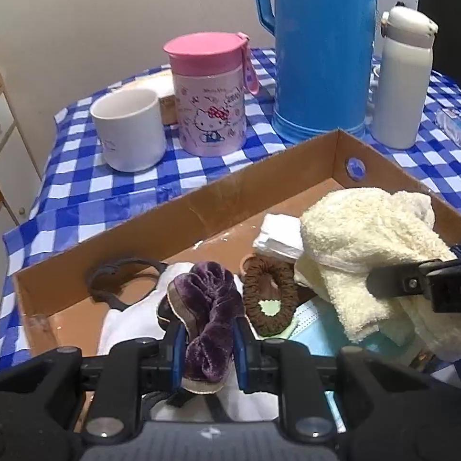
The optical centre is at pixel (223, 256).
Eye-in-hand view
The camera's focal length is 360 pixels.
Question: Compute the position of the white mug relative to the camera in centimeters. Axis convention: x right, y down, z forward.
Answer: (-8.7, -13.1, 36.5)

Question: Estimate the camera-relative 3D coordinates of the pink cup. Units: centimeters. Axes: x right, y down, z forward.
Answer: (0.5, -18.0, 35.7)

Question: Where would the white bottle be in the camera's coordinate system (x right, y down, z forward)? Give x, y, z in centimeters.
Answer: (23.1, -23.6, 31.2)

